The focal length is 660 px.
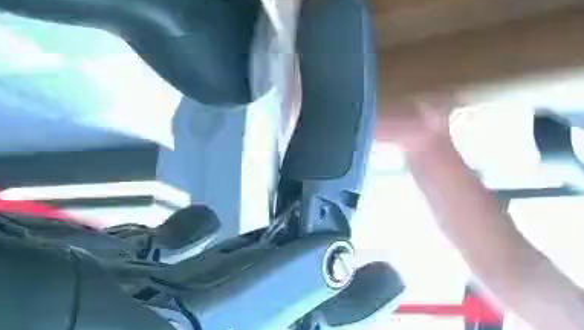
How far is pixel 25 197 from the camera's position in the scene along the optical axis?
3.64m

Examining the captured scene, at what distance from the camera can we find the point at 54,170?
3.62 metres

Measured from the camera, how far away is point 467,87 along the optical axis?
223 mm

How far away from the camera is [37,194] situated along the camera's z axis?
362.1cm

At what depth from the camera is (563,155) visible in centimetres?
97.1

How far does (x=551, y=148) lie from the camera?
38.39 inches

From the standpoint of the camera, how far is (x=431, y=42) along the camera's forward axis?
232 millimetres

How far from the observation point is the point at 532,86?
215 millimetres

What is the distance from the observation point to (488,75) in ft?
0.72

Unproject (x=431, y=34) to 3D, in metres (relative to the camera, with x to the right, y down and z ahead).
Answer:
(0.050, -0.047, 0.232)
